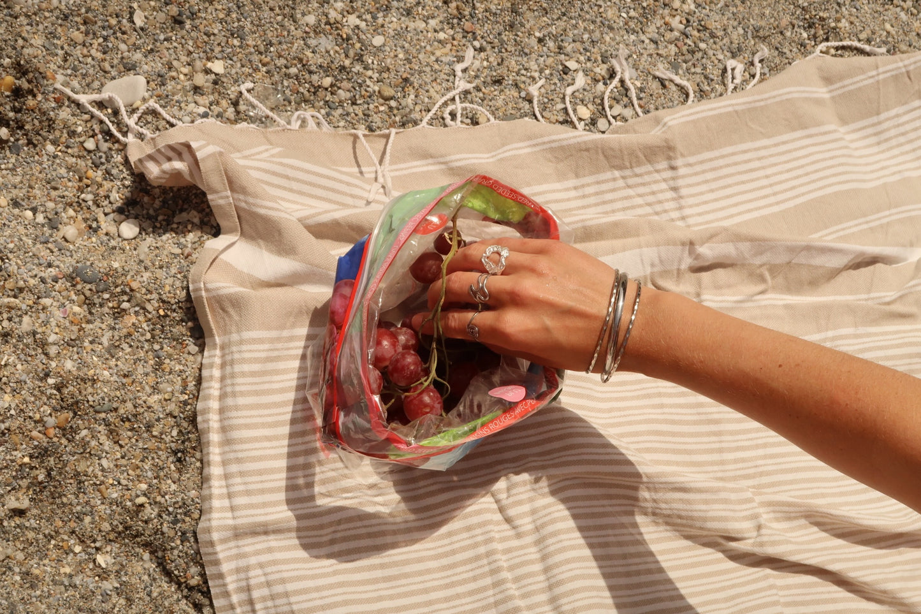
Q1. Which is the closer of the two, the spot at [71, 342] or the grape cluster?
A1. grape cluster

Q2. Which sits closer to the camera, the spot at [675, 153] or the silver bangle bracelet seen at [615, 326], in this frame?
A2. silver bangle bracelet seen at [615, 326]

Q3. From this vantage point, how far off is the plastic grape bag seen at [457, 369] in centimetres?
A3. 51.4

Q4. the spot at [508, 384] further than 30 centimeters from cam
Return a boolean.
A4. True

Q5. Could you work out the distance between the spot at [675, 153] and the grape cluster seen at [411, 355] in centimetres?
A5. 30.5

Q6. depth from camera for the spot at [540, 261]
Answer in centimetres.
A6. 48.7

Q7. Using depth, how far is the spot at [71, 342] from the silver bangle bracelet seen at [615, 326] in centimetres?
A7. 38.6

